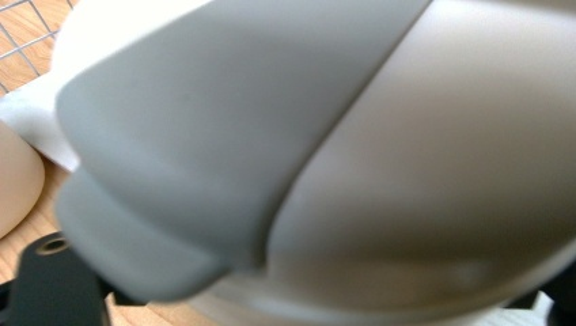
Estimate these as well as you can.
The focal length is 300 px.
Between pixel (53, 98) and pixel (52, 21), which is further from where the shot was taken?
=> Pixel (52, 21) is the farther one.
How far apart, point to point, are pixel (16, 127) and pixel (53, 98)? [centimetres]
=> Roughly 3.1 cm in a straight line.
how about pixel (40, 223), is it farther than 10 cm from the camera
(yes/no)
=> Yes.
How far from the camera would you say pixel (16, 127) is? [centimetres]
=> I'd estimate 19.6 cm.
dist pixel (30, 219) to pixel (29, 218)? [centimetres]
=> Roughly 0.2 cm in a straight line.
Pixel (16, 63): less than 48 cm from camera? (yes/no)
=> Yes.
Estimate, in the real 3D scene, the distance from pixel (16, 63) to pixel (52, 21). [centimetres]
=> Roughly 8.4 cm in a straight line.
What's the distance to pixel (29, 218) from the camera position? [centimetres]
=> Maybe 17.0 cm.
